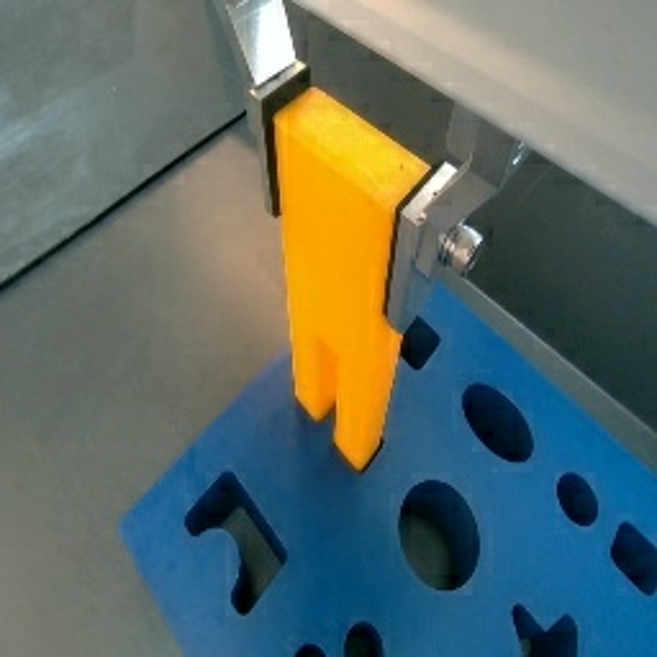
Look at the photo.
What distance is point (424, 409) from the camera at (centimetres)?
about 24.2 cm

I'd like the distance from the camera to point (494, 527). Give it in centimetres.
about 21.3 cm

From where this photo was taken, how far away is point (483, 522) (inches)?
about 8.4 in

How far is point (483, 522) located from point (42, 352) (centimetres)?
about 32.1 cm

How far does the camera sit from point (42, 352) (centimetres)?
about 30.5 cm

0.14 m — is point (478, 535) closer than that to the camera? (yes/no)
no

